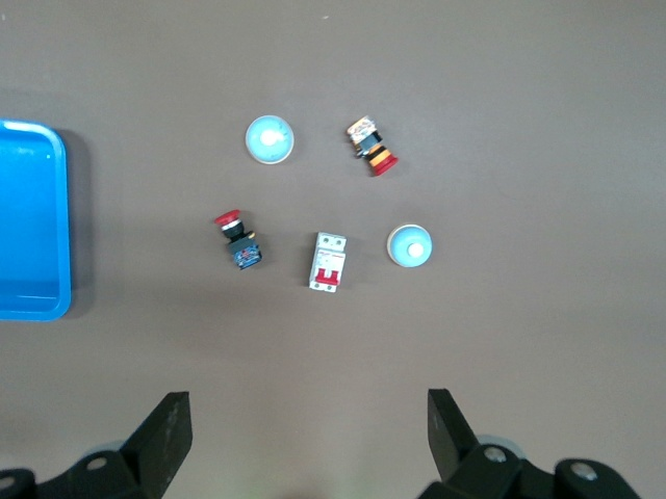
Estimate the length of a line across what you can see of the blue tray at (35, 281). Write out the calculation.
Real size: about 26.2 cm
Edge pixels: (35, 123), (35, 320)
Size in the image = 320 - 123 = 197 px
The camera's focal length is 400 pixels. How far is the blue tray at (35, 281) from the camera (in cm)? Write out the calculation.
Depth = focal length * real size / size in the image = 400 * 26.2 / 197 = 53.2 cm
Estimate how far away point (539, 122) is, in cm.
58.2
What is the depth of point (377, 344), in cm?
62.5
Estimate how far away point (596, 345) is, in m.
0.66
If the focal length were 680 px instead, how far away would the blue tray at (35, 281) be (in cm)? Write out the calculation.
Depth = focal length * real size / size in the image = 680 * 26.2 / 197 = 90.4 cm
